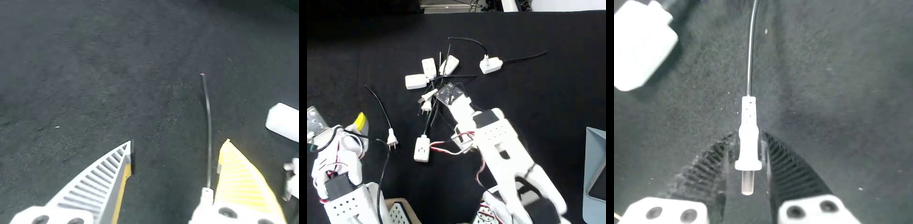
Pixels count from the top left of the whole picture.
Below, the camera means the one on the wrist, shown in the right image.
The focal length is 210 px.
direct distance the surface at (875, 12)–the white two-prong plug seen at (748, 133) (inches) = 4.4
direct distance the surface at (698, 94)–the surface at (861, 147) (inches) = 5.2
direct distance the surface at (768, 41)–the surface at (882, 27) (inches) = 3.0
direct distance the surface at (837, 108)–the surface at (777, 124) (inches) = 1.8
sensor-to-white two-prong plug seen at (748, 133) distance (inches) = 4.8
